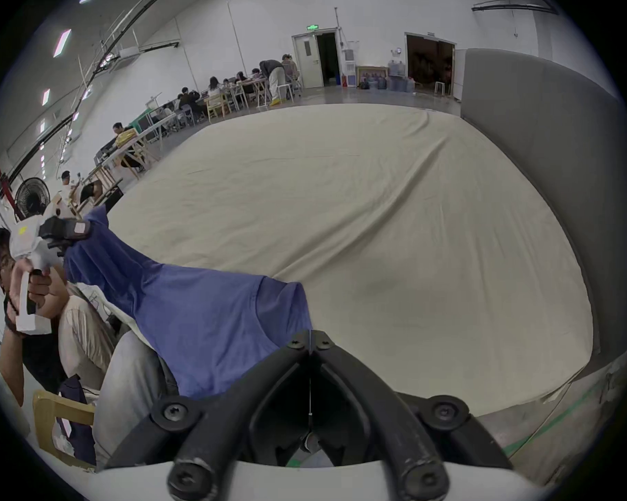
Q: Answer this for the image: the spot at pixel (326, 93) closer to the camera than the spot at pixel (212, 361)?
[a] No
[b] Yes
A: a
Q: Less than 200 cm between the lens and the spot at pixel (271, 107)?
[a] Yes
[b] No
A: b
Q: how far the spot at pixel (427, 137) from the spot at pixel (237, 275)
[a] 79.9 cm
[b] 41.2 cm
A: a
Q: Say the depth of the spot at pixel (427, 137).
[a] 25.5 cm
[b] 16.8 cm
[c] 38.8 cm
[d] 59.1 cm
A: d
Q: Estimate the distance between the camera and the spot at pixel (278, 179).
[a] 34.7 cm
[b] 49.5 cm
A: b
